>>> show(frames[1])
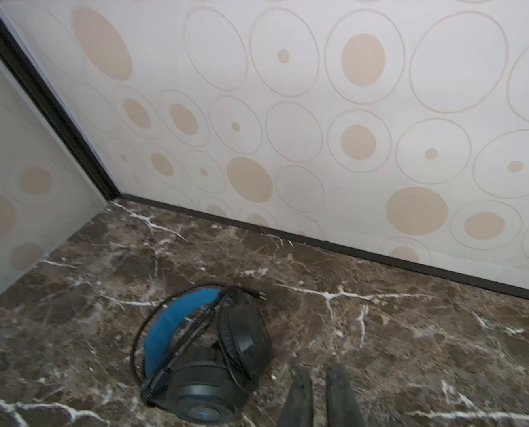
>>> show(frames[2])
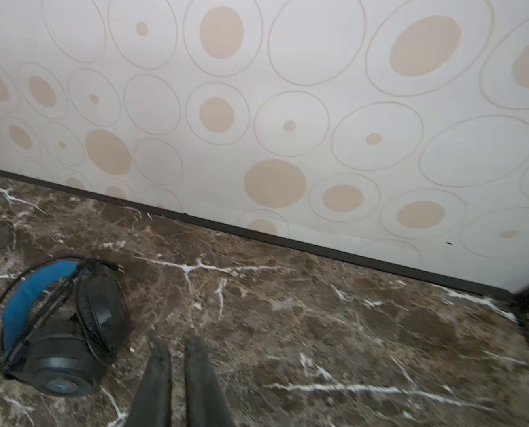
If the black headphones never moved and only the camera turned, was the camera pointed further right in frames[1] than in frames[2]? No
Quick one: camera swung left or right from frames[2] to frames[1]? Left
